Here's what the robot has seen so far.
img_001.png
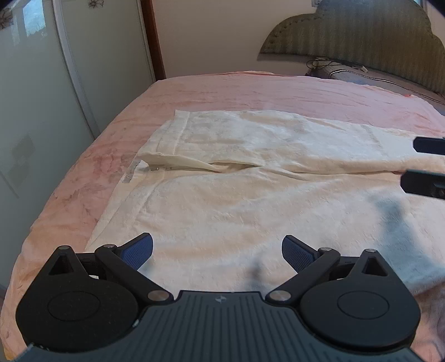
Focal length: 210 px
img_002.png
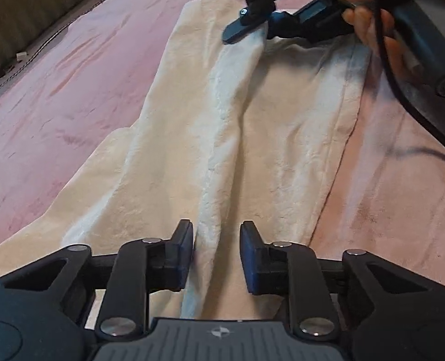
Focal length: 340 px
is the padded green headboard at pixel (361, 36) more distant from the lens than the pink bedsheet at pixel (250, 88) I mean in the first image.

Yep

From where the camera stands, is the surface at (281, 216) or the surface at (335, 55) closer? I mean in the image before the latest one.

The surface at (281, 216)

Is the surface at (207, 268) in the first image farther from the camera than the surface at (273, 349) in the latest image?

Yep

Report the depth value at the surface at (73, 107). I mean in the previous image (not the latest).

About 64.2 cm

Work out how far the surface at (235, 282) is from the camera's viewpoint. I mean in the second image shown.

About 14.6 cm

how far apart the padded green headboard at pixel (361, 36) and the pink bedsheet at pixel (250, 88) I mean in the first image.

About 125.3 cm

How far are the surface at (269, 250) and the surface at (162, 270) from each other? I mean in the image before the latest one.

About 10.7 cm

